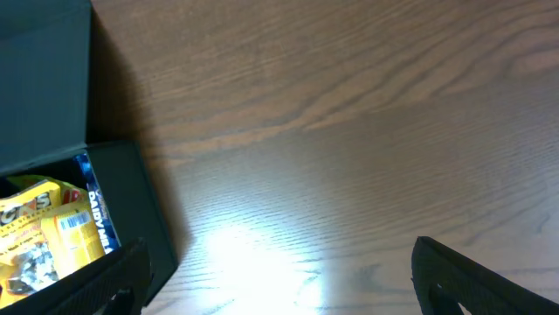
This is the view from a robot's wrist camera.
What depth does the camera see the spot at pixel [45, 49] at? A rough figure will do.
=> That's 13 in.
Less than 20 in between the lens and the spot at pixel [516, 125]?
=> yes
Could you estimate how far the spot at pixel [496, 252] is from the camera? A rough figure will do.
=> The spot at pixel [496, 252] sits about 13 in away.
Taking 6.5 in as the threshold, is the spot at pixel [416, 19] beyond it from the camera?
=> yes
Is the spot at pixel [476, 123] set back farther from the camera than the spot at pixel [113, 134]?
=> no
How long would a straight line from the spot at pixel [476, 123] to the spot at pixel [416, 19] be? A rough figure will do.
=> It comes to 5 in.
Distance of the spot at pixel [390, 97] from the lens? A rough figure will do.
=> Roughly 12 in from the viewpoint.
